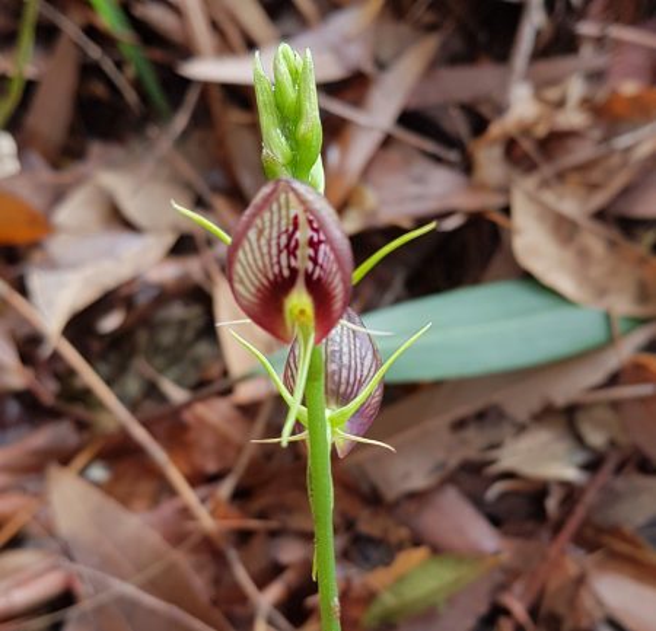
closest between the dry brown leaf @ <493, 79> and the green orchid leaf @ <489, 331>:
The green orchid leaf
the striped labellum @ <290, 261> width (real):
20 mm
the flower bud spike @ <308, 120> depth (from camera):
231 mm
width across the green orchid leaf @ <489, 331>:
22 mm
